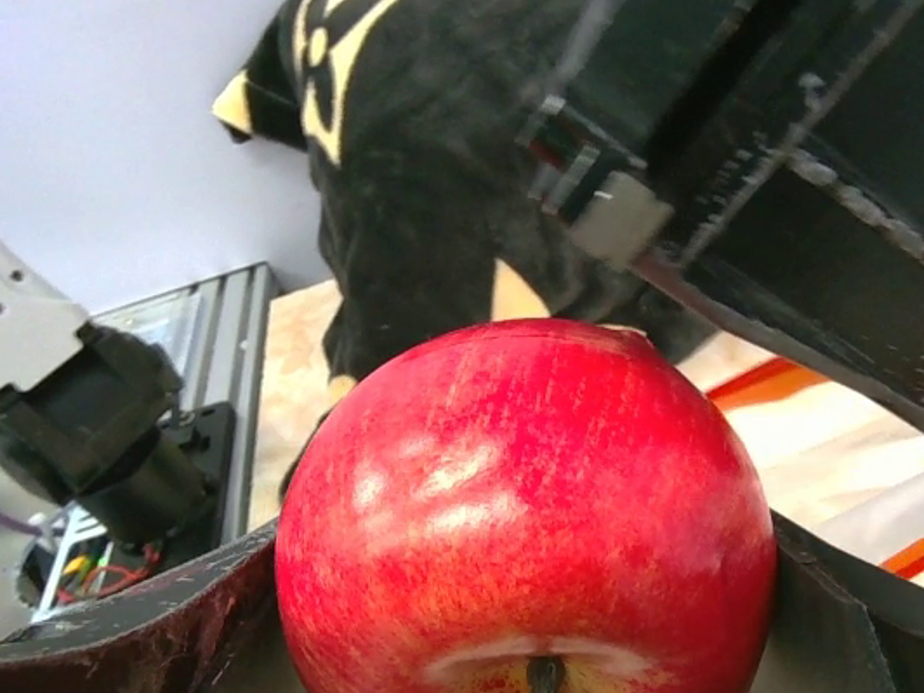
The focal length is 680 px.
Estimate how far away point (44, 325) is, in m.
0.321
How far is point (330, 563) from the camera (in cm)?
8.6
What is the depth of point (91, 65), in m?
0.529
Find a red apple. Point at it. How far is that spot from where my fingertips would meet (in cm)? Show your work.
Where the fingertips would meet: at (538, 511), depth ≈ 14.9 cm
Red apple: at (527, 492), depth ≈ 8.2 cm
Forward = object depth - fingertip depth = 8.2 - 14.9 = -6.7 cm
Right of the fingertips ≈ 0.0 cm
Down from the fingertips ≈ -1.1 cm
Distance = sqrt(forward^2 + right^2 + down^2) = sqrt((-6.7)^2 + 0.0^2 + (-1.1)^2) = 6.8 cm
